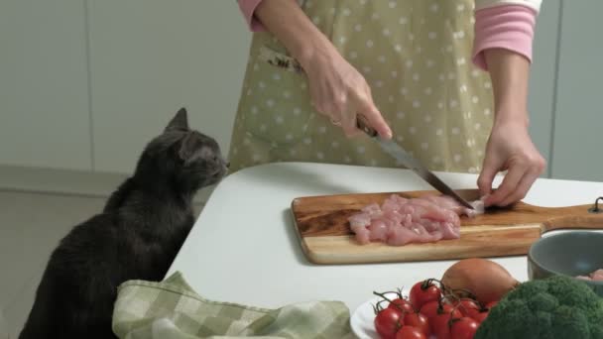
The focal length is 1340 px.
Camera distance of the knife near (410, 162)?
1.77 m
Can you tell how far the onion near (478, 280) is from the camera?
1.40 m
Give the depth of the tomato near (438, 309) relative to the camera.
1.35 m
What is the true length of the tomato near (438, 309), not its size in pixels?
0.04 m
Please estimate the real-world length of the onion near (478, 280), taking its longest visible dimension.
0.08 m
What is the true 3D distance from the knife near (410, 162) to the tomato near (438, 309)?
0.45 m
